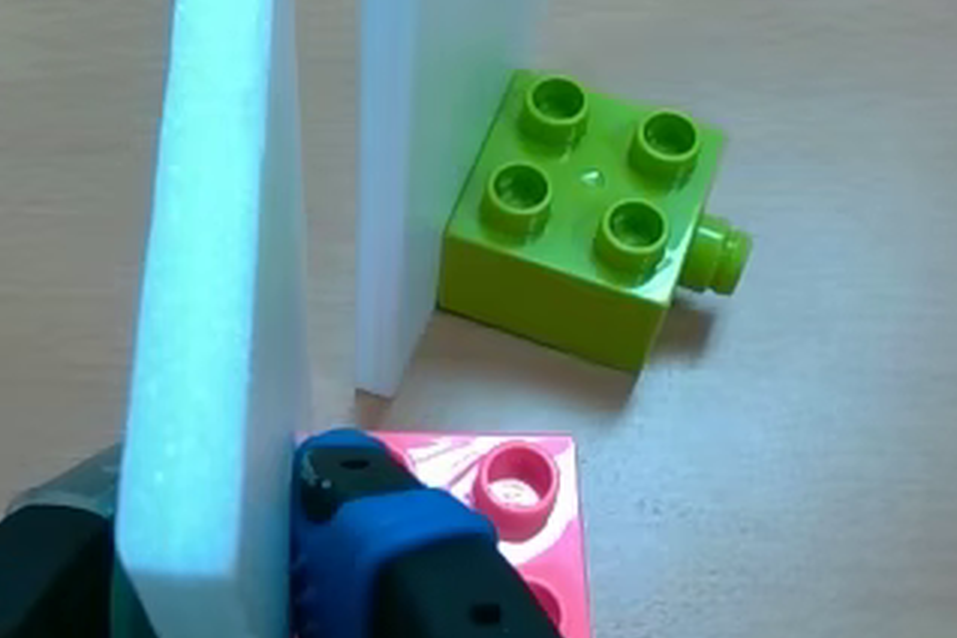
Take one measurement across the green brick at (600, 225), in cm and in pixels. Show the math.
Real size ~ 3.7 cm
Opposite edges: (557, 350), (642, 106)
Apparent size = sqrt((642 - 557)**2 + (350 - 106)**2) = 258 px
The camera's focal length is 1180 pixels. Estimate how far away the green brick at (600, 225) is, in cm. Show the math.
Depth = focal length * real size / apparent size = 1180 * 3.7 / 258 = 16.9 cm
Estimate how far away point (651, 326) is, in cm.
16.3
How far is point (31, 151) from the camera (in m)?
0.199
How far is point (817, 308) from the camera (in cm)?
18.2
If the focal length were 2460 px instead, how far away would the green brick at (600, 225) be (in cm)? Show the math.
Depth = focal length * real size / apparent size = 2460 * 3.7 / 258 = 35.3 cm
